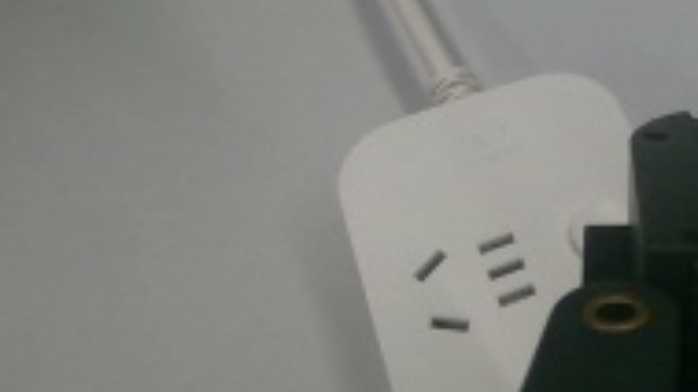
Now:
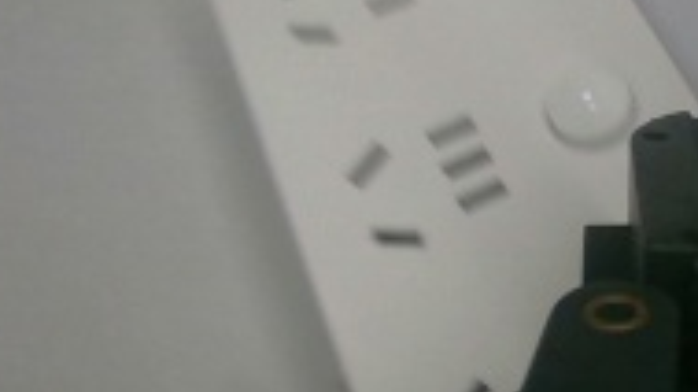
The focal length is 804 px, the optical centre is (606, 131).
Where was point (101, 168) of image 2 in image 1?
out of view
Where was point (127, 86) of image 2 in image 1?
[263, 328]
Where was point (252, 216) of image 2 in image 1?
out of view
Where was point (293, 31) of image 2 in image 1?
[433, 320]
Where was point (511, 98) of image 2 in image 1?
out of view
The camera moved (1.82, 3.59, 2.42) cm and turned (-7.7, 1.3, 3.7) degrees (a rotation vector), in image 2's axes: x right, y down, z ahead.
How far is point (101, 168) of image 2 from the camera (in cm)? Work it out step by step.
In image 1: out of view, so can't triangulate
Estimated depth ≈ 16.2 cm
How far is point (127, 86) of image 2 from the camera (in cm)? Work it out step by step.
In image 1: (263, 328)
Lens distortion: small
With the camera's turn undone = (263, 328) rotated by (7.7, -1.3, -3.7) degrees = (260, 240)
Shift in y = 240 - 86 = 154 px
Pixels from centre = 240 - 131 = 109 px
Depth = (focal length × move down - pixels from centre × move ahead) / shift = (804 × 3.59 - 109 × 2.42) / 154 = (2886.36 - 263.78) / 154 = 2622.58 / 154 = 17.0 cm
